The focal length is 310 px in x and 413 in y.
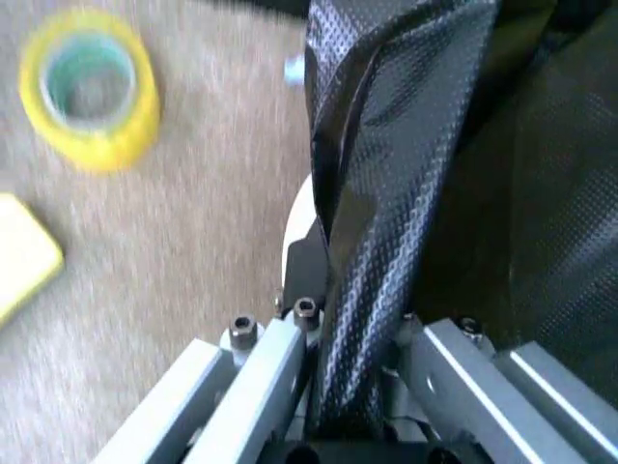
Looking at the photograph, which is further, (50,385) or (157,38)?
(157,38)

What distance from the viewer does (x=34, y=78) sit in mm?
308

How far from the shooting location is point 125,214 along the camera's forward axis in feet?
1.15

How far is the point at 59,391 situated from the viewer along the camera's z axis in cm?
30.7

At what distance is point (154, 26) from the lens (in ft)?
1.26

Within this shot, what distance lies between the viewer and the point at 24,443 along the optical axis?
11.53 inches

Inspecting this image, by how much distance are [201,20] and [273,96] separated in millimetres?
118

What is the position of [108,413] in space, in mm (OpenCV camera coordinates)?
(-207, 135, 315)

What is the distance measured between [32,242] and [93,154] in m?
0.08

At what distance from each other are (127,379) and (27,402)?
8.7cm

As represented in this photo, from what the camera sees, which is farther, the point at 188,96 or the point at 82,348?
the point at 188,96

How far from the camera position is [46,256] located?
301 millimetres

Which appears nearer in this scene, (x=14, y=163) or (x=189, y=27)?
(x=14, y=163)

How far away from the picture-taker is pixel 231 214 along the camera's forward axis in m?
0.38

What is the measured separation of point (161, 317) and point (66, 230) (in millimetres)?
123

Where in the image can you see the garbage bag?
(363, 289)

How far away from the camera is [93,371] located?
31.8 centimetres

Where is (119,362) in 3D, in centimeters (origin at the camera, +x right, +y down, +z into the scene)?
(-20.2, 10.0, 32.5)
